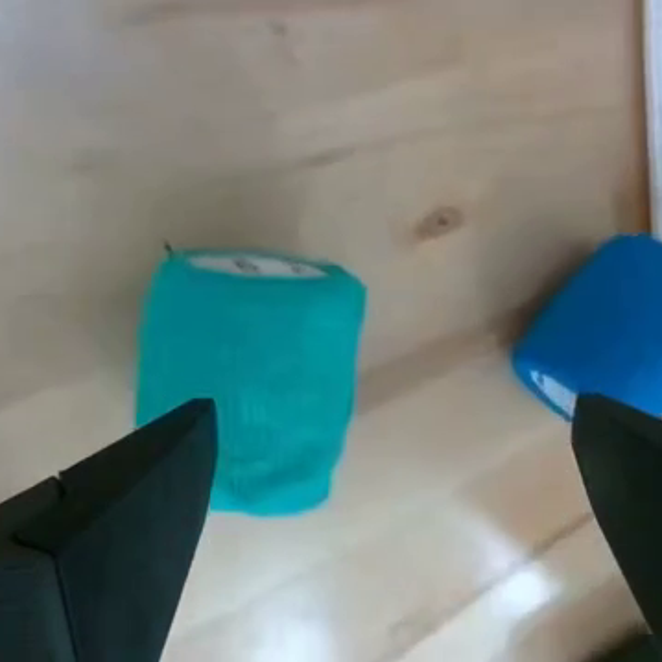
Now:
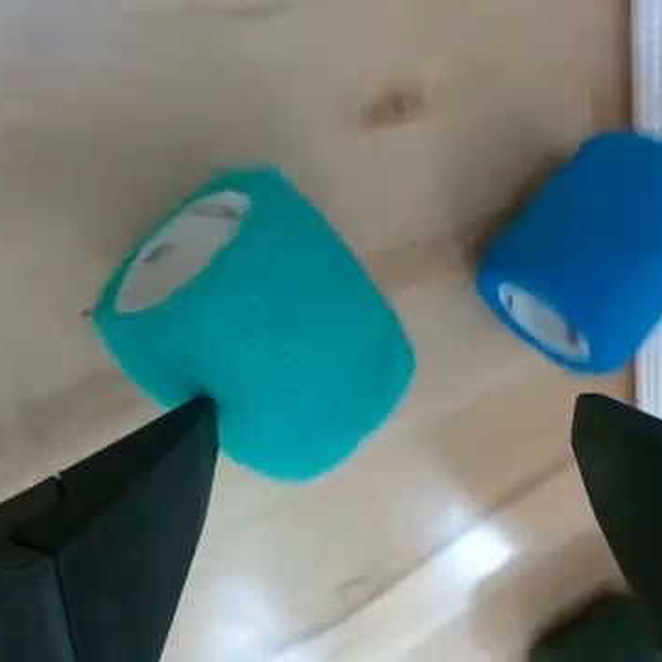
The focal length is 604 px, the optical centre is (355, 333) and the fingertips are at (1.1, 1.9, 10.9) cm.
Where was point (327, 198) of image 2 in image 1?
[382, 301]
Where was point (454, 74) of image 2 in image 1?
[490, 190]
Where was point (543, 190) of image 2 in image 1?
[568, 283]
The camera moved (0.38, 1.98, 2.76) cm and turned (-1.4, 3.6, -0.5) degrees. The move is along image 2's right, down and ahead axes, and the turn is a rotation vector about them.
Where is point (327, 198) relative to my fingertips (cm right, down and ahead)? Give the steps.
Match in image 1: (382, 301)
Lens distortion: small
Corrected for the turn = (382, 301) rotated by (1.4, -3.6, 0.5) degrees = (344, 286)
Parallax in y = 286 - 198 = 88 px
Pixels from centre = 286 - 333 = -47 px
Depth = (focal length × move down - pixels from centre × move ahead) / parallax = (604 × 1.98 - (-47) × 2.76) / 88 = (1195.92 - (-129.72)) / 88 = 1325.64 / 88 = 15.1 cm
Right of the camera = (x - centre x) × depth / focal length = (327 - 355) × 15.1 / 604 = -0.7 cm
Down from the camera = (y - centre y) × depth / focal length = (198 - 333) × 15.1 / 604 = -3.4 cm
From the fingertips = (right, down, depth) - fingertips = (-0.7, -3.4, 15.1) - (1.1, 1.9, 10.9) = (-1.8, -5.3, 4.2) cm
Would the fingertips close on that exact spot? no
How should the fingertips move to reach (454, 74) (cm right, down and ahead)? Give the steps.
Match in image 1: (490, 190)
Lens distortion: small
Corrected for the turn = (490, 190) rotated by (1.4, -3.6, 0.5) degrees = (453, 177)
Parallax in y = 177 - 74 = 103 px
Pixels from centre = 177 - 333 = -156 px
Depth = (focal length × move down - pixels from centre × move ahead) / parallax = (604 × 1.98 - (-156) × 2.76) / 103 = (1195.92 - (-430.56)) / 103 = 1626.48 / 103 = 15.8 cm
Right of the camera = (x - centre x) × depth / focal length = (454 - 355) × 15.8 / 604 = 2.6 cm
Down from the camera = (y - centre y) × depth / focal length = (74 - 333) × 15.8 / 604 = -6.8 cm
From the fingertips = (right, down, depth) - fingertips = (2.6, -6.8, 15.8) - (1.1, 1.9, 10.9) = (1.5, -8.7, 4.9) cm
Would the fingertips close on that exact spot? no
